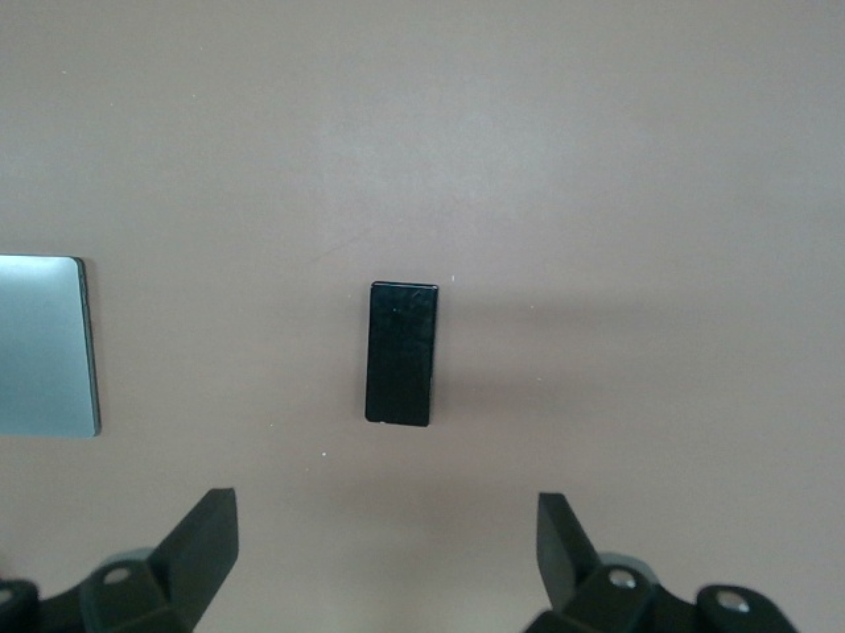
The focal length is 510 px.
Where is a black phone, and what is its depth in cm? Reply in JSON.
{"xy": [403, 309], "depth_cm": 54.5}
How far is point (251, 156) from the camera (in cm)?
53.5
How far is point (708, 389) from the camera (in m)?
0.551
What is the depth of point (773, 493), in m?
0.568
